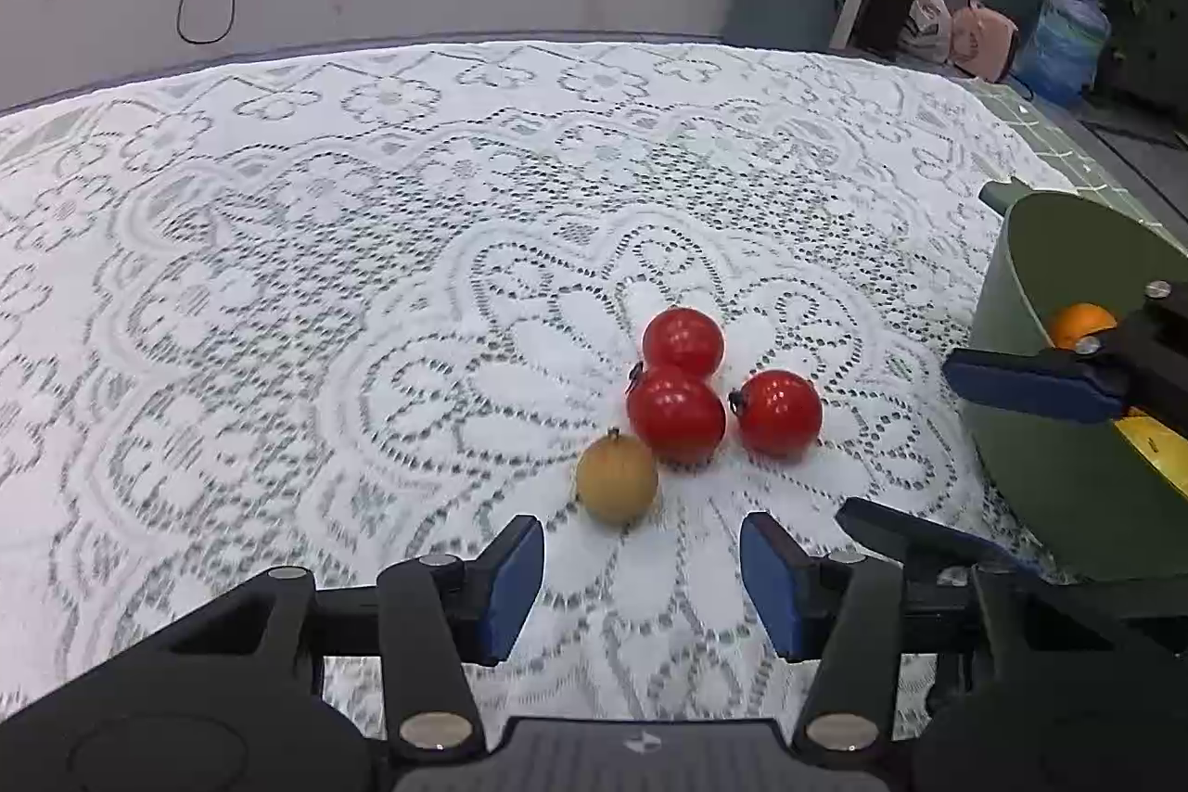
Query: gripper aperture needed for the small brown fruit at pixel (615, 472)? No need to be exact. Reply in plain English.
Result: The width of the small brown fruit at pixel (615, 472) is 3 cm.
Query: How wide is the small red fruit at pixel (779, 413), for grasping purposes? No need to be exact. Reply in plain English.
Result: A gripper closing on the small red fruit at pixel (779, 413) needs an opening of about 3 cm.
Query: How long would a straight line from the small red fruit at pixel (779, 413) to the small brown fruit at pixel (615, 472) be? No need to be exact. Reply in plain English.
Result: The small red fruit at pixel (779, 413) and the small brown fruit at pixel (615, 472) sit about 6 cm from each other.
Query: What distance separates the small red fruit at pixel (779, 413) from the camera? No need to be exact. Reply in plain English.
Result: The distance between the lens and the small red fruit at pixel (779, 413) is 23 cm.
